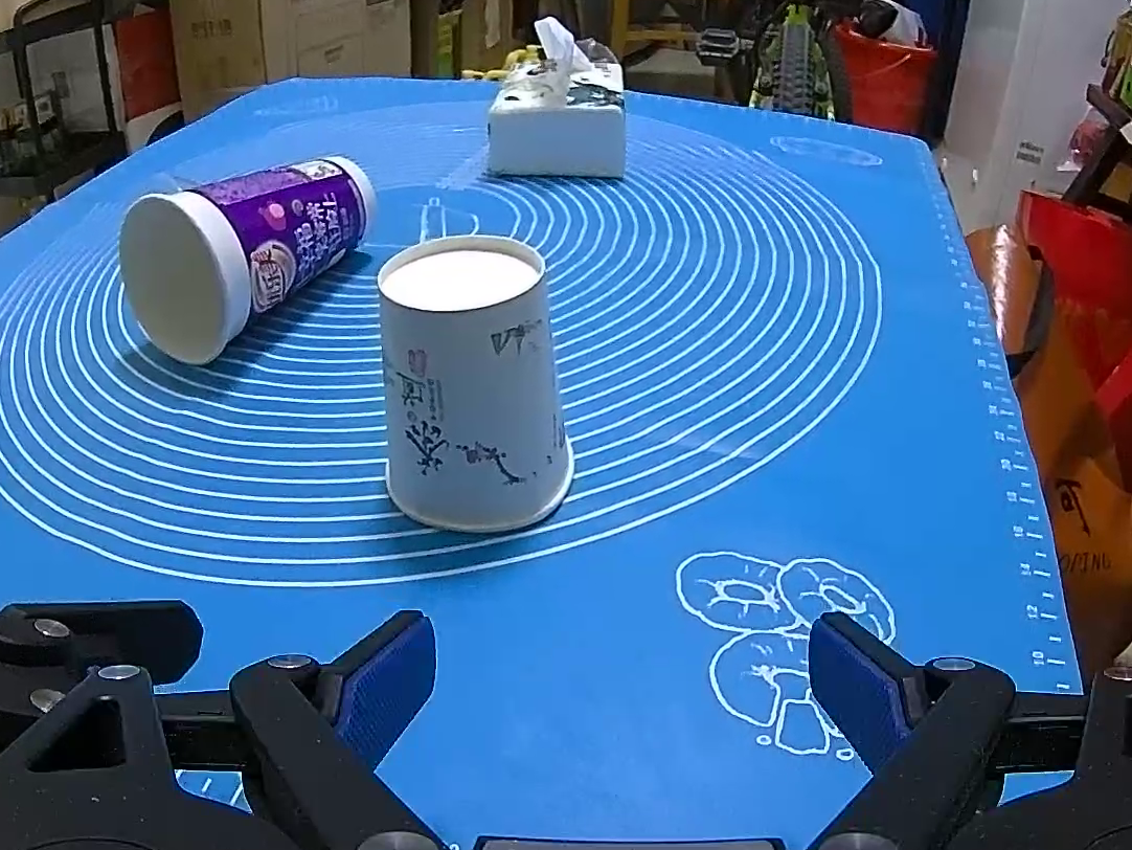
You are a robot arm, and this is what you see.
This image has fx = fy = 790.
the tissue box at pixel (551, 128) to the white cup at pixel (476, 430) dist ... 307mm
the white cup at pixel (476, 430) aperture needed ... 52mm
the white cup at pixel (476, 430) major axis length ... 93mm
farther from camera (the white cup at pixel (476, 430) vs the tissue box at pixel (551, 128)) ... the tissue box
